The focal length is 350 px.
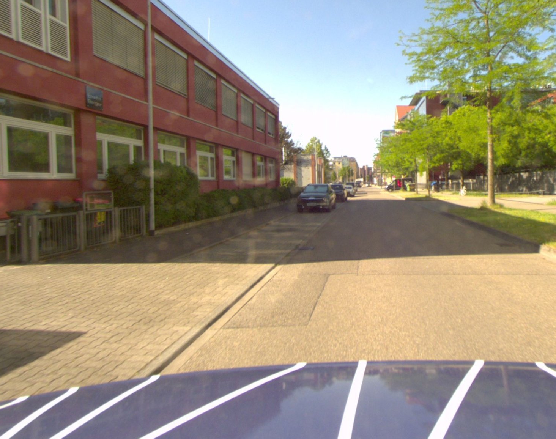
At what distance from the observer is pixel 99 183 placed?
12.2 meters

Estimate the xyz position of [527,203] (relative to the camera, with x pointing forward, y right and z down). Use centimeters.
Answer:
(1950, 1634, -89)

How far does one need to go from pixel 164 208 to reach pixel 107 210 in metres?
1.48

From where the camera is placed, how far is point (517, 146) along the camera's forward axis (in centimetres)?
2641

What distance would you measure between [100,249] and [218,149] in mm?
10846

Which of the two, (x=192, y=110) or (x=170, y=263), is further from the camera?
(x=192, y=110)

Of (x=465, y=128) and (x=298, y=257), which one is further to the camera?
(x=465, y=128)

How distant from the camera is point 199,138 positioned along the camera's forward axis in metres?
17.1

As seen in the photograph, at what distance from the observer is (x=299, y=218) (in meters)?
17.1

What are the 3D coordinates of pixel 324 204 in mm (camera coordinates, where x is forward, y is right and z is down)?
(18813, 2660, -812)

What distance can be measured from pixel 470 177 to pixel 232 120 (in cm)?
4851

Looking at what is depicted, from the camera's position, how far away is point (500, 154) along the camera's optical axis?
984 inches

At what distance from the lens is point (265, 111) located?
27.6m

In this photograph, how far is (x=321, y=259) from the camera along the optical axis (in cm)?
803

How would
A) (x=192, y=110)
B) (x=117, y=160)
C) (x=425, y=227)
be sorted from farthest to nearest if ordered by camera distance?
(x=192, y=110), (x=117, y=160), (x=425, y=227)

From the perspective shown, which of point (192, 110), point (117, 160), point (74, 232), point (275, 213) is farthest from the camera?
point (275, 213)

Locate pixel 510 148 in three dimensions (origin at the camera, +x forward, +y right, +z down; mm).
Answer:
(24446, 19063, -5754)

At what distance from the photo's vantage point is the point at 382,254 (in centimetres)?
811

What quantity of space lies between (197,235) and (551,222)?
12.1m

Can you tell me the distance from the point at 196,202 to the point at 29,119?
17.0 feet

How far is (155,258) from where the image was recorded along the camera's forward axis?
8738 mm

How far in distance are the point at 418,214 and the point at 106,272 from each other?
14.5 meters

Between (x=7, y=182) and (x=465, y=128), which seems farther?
(x=465, y=128)
